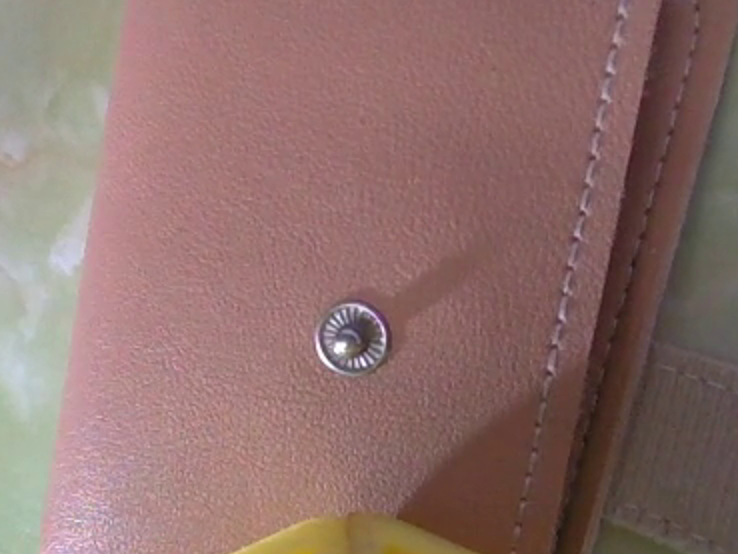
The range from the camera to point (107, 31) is 128 millimetres.
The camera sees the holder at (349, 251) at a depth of 92 millimetres.
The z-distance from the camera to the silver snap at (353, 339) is 92 millimetres.
